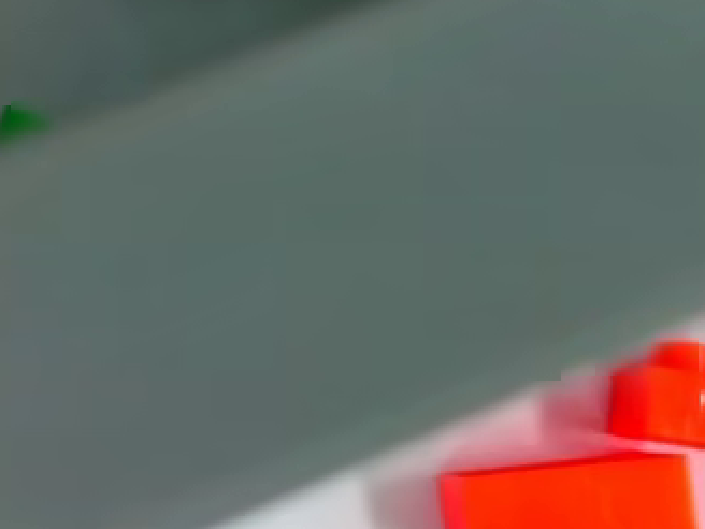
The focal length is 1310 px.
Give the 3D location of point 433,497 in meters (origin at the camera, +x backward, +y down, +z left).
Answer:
(-0.189, 0.033, -0.011)

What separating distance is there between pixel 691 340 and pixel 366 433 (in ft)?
0.17

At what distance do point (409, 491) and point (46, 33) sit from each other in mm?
83

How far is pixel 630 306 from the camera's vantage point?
194 millimetres

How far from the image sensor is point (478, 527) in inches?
7.02

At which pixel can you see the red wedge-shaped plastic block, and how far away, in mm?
(585, 527), 180 mm

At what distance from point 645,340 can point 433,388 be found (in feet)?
0.11

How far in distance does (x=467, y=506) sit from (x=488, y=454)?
0.01m

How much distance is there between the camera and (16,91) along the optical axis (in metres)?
0.18

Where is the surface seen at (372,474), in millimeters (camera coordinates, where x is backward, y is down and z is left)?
(-188, 30, -3)

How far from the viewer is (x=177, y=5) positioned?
0.614 feet

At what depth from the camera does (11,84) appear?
182 millimetres

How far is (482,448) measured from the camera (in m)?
0.19

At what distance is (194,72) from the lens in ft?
0.61

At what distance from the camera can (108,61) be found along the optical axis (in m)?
0.18
